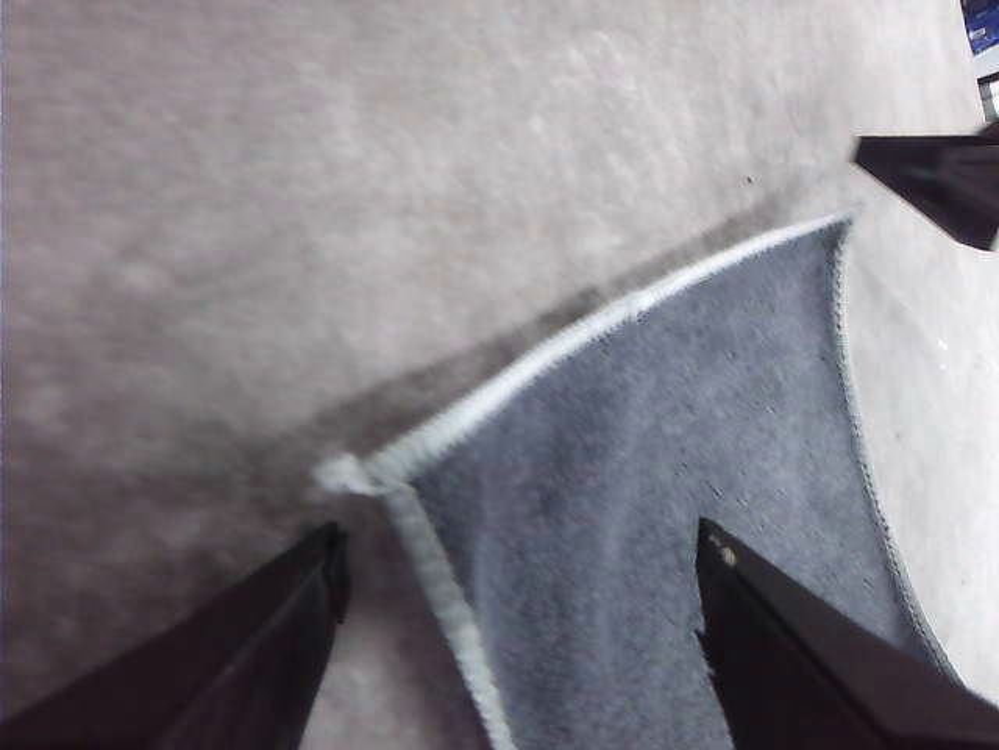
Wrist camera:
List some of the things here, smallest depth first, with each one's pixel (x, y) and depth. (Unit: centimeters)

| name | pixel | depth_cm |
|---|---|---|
| gray cloth | [565, 522] | 17.1 |
| black plastic part | [954, 180] | 25.4 |

